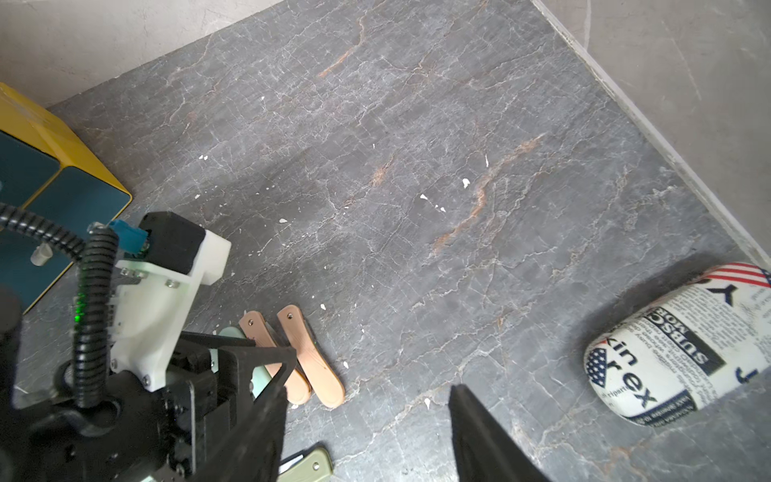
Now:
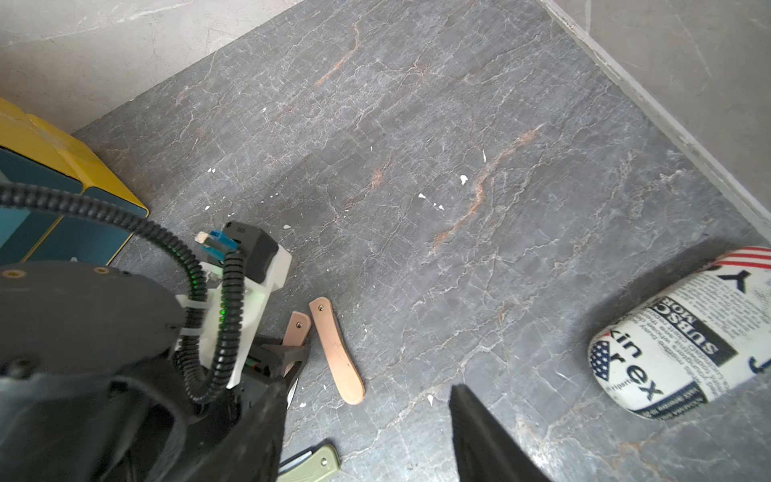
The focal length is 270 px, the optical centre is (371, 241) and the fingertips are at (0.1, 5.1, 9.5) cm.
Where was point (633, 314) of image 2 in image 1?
[627, 323]
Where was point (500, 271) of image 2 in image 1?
[499, 276]
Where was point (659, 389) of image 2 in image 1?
[653, 396]
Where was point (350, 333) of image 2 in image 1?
[346, 333]
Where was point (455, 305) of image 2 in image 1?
[454, 308]
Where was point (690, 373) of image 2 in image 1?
[682, 381]
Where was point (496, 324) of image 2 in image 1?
[494, 328]
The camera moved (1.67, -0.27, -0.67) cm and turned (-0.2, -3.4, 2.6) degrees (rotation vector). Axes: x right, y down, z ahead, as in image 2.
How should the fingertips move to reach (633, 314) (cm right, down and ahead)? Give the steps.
Same point in image 1: (627, 323)
Lens distortion: small
With the camera's turn undone = (627, 323) rotated by (0.2, 3.4, -2.6) degrees = (663, 314)
Disparity in x = 663 - 633 = 30 px
Pixels from centre = 663 - 371 = 292 px
Depth = (focal length * move right - pixels from centre * move ahead) / disparity = (270 * 1.67 - 292 * (-0.67)) / 30 = (450.9 - (-195.64)) / 30 = 646.54 / 30 = 21.6 cm
Right of the camera ~ 21.0 cm
Down from the camera ~ 5.4 cm
From the fingertips = (right, down, depth) - fingertips = (21.0, 5.4, 21.6) - (0.1, 5.1, 9.5) = (20.9, 0.3, 12.1) cm
Would closing now pinch that exact spot? no
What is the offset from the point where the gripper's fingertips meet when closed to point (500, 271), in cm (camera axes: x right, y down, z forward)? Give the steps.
Same point in image 1: (499, 276)
Lens distortion: small
With the camera's turn undone = (499, 276) rotated by (0.2, 3.4, -2.6) degrees = (521, 270)
Disparity in x = 521 - 500 = 21 px
Pixels from centre = 521 - 371 = 150 px
Depth = (focal length * move right - pixels from centre * move ahead) / disparity = (270 * 1.67 - 150 * (-0.67)) / 21 = (450.9 - (-100.5)) / 21 = 551.4 / 21 = 26.3 cm
Right of the camera ~ 12.5 cm
Down from the camera ~ 2.7 cm
From the fingertips = (right, down, depth) - fingertips = (12.5, 2.7, 26.3) - (0.1, 5.1, 9.5) = (12.4, -2.4, 16.8) cm
Would closing now pinch that exact spot? no
